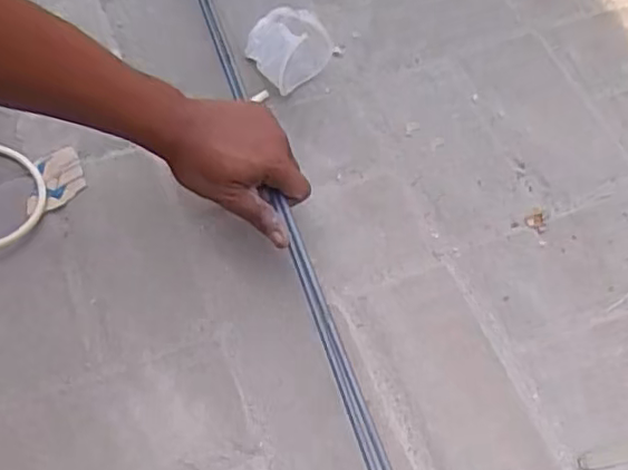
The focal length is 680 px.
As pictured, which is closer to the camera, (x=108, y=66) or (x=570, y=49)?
(x=108, y=66)

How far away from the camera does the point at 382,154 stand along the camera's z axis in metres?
0.677

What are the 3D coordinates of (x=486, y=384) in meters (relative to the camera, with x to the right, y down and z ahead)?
(0.143, 0.124, 0.559)

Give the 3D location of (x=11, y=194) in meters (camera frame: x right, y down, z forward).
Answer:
(-0.290, -0.039, 0.642)

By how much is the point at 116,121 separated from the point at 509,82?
1.276 feet

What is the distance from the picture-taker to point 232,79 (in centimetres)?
72.5

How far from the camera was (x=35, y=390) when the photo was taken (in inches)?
21.50

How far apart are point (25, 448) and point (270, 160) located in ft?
0.987

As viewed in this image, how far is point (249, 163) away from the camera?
1.761 ft

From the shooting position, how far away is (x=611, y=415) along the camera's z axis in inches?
21.58

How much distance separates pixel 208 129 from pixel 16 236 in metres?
0.218

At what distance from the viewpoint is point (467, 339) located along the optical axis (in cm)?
58.0

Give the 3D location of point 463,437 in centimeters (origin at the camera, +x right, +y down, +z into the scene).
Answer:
(12.0, 16.3, 53.9)

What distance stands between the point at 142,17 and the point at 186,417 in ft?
1.574

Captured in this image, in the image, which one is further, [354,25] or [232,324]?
[354,25]

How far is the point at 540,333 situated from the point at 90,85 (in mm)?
414

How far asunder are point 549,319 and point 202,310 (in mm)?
301

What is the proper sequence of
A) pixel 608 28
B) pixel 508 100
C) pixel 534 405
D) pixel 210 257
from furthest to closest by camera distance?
1. pixel 608 28
2. pixel 508 100
3. pixel 210 257
4. pixel 534 405

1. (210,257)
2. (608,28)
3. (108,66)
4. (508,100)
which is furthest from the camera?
(608,28)

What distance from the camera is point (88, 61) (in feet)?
1.553

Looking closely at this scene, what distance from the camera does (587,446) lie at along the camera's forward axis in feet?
1.755

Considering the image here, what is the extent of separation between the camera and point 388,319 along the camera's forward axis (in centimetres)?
58.7
